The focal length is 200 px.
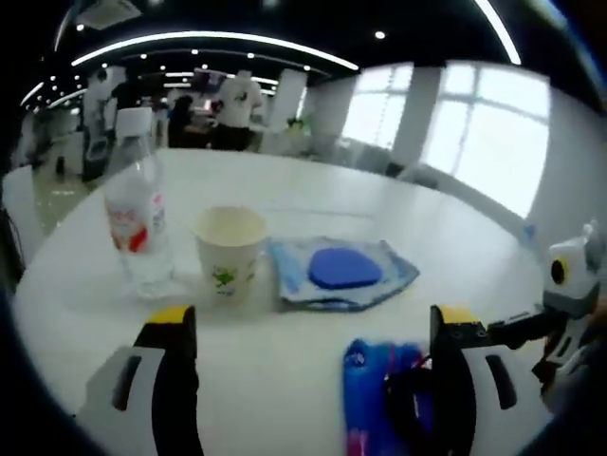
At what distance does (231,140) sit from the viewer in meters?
2.148

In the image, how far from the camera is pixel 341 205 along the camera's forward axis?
1.687 feet

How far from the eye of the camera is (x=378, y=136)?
3.278 m

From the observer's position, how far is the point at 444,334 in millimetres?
69

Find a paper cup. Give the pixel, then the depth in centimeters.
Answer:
[229, 253], 14.7 centimeters

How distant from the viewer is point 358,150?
2.515 m

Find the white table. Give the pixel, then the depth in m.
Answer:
[285, 361], 0.141 m

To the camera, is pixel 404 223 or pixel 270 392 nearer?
pixel 270 392

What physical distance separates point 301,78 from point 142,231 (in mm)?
6139

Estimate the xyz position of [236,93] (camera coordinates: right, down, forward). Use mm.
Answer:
(-894, -1542, 1919)

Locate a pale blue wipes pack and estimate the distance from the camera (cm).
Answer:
[341, 272], 25.4 cm

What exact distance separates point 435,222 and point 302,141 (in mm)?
2714

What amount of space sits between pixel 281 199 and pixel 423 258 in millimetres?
335

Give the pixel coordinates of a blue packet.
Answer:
[371,399]

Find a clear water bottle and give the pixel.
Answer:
(138,228)

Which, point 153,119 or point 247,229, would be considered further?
point 153,119

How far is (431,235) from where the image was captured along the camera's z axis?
19.20 inches

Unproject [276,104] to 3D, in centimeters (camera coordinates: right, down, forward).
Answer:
(-97.4, -329.4, 482.9)

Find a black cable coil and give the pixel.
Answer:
[411, 410]

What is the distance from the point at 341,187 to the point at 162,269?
612 millimetres

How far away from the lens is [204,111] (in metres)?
2.402

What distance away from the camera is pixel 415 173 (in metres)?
1.344

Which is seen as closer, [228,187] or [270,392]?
[270,392]
